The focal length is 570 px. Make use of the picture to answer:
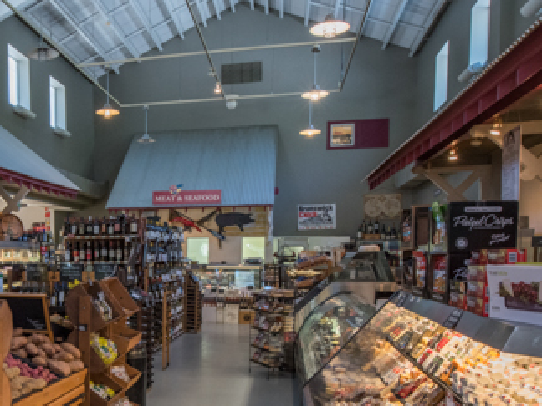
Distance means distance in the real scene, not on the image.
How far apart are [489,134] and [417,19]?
10538 mm

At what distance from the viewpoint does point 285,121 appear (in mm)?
18660

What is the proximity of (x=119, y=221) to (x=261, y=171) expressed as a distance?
8657mm

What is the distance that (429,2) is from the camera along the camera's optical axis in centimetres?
1456

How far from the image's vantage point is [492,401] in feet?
8.13

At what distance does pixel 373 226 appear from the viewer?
17154 mm

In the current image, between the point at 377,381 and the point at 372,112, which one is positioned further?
the point at 372,112

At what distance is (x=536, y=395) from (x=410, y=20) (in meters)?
14.5

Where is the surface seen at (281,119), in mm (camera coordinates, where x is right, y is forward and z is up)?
(86, 18673, 2457)

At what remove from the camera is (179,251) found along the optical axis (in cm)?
1048

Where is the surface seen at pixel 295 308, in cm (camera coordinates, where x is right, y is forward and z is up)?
(27, 832, -153)

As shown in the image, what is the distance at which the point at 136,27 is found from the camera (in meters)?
16.8

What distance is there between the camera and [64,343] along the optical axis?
404 cm

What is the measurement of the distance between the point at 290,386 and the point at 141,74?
13799mm

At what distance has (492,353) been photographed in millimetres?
3073

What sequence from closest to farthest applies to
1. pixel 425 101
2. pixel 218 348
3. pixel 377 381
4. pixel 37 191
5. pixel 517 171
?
1. pixel 377 381
2. pixel 517 171
3. pixel 218 348
4. pixel 37 191
5. pixel 425 101

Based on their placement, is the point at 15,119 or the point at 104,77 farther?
the point at 104,77

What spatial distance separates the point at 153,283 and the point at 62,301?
254 centimetres

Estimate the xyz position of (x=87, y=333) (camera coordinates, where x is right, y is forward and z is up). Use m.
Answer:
(-1.41, 4.11, -1.00)

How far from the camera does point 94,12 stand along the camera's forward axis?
14.6m

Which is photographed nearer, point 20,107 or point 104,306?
point 104,306

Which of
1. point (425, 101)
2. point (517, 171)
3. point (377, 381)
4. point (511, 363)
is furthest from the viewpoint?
point (425, 101)

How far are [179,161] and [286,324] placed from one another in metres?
9.46
